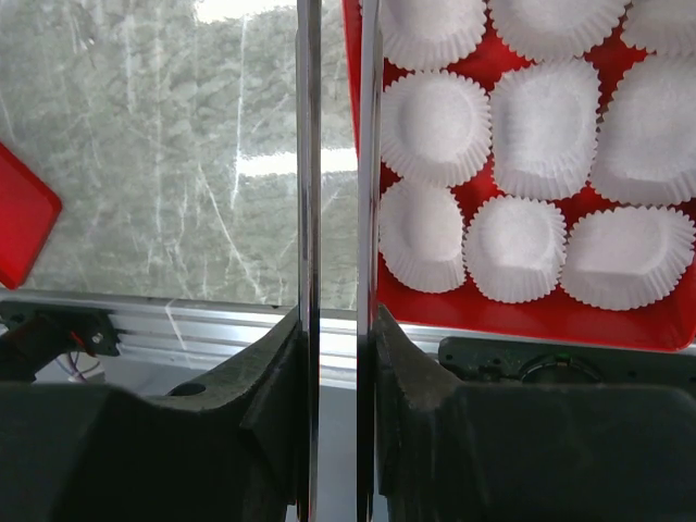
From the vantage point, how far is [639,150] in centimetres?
26.3

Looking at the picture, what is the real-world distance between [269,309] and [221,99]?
20.2 centimetres

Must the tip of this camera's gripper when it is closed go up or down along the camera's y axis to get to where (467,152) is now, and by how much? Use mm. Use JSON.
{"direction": "up", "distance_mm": 88}

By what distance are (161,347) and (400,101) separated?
1.377 feet

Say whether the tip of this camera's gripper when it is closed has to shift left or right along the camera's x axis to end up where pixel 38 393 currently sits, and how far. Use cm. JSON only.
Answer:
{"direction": "left", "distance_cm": 2.0}

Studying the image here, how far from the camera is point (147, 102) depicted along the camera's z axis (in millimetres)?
359

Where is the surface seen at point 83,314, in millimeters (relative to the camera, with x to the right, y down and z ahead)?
(-339, 70, 526)

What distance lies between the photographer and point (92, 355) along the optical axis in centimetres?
56.6

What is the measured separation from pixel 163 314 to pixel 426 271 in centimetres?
32.0

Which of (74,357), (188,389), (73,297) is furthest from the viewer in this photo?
(74,357)

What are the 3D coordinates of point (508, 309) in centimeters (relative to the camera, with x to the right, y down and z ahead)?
(11.1, 3.7, 31.0)

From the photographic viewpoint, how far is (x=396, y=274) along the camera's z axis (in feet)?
1.081

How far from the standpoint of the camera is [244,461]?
0.060 m

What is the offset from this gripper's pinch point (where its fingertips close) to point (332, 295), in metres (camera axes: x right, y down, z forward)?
(-0.017, 0.015, 0.248)

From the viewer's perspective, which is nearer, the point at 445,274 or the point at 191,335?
the point at 445,274

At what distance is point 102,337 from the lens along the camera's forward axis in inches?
21.08

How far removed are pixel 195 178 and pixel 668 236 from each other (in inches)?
14.50

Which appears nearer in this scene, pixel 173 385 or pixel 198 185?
pixel 198 185

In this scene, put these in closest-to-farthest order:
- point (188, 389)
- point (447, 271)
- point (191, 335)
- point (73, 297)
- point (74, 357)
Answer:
point (188, 389) → point (447, 271) → point (191, 335) → point (73, 297) → point (74, 357)

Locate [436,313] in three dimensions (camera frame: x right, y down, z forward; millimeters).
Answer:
(58, 40, 310)

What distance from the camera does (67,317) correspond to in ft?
1.766

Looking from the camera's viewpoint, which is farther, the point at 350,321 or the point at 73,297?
the point at 73,297

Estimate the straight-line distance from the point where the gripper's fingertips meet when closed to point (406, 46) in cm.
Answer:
19.0

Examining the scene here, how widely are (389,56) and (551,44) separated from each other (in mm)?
92

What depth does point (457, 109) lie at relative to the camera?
0.271 m

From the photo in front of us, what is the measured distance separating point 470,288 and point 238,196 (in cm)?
21.2

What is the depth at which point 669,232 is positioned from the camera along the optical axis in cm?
27.3
